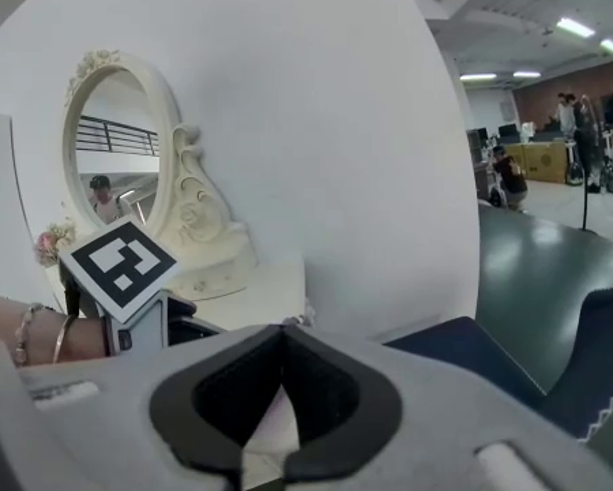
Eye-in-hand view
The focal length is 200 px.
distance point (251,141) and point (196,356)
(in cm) 51.2cm
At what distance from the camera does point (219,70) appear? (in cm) 39.3cm
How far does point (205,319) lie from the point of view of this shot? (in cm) 36.4cm
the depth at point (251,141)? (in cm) 46.7cm
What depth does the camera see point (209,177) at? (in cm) 49.4cm
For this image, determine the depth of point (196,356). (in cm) 6.9cm
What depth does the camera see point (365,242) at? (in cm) 55.2cm
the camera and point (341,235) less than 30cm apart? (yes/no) no
